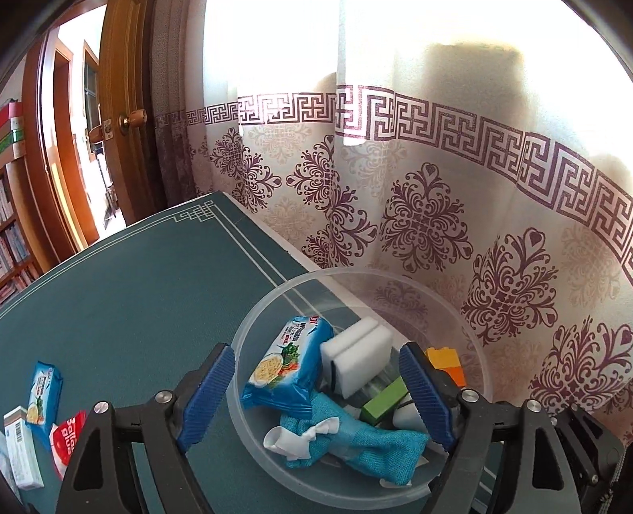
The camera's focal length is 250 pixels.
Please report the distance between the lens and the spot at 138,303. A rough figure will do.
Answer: Around 25 centimetres.
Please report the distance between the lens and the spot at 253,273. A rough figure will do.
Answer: Around 30 centimetres.
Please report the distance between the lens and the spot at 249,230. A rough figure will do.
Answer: Around 37 centimetres.
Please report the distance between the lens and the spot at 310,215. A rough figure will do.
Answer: Around 43 centimetres.
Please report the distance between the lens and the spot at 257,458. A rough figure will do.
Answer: Around 11 centimetres.
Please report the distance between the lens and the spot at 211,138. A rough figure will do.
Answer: Around 54 centimetres.
